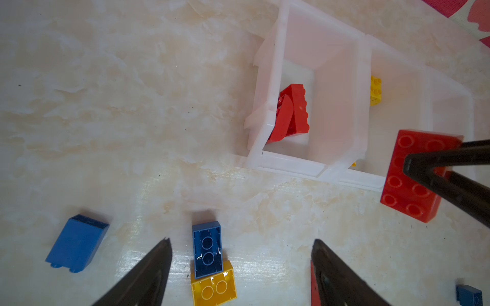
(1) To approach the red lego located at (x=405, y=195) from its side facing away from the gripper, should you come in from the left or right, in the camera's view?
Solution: Right.
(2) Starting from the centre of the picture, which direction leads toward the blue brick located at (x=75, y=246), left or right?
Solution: Left.
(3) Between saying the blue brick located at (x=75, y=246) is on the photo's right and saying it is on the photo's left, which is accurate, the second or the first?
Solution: The second.
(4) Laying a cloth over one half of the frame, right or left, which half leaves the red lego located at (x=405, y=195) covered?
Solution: Right.
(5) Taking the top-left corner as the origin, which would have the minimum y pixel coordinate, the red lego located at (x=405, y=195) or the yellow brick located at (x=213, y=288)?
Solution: The red lego.
